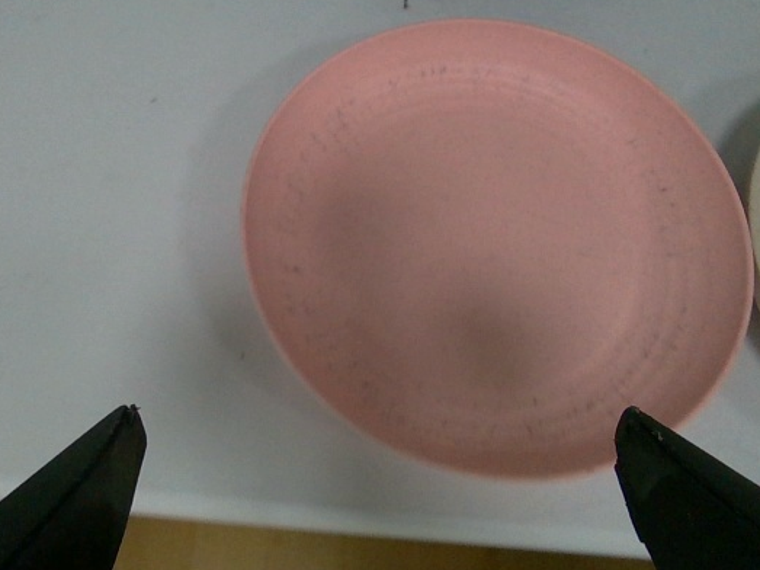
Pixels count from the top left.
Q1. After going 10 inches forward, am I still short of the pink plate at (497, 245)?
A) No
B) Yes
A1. A

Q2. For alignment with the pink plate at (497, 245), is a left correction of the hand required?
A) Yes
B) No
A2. B

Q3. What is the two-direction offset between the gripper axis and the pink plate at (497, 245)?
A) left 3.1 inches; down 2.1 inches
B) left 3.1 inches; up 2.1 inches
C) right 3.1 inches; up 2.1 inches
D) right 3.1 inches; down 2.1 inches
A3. D

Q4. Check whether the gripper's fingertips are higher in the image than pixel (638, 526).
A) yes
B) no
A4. A

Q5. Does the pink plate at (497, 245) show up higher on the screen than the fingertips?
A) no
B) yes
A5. B

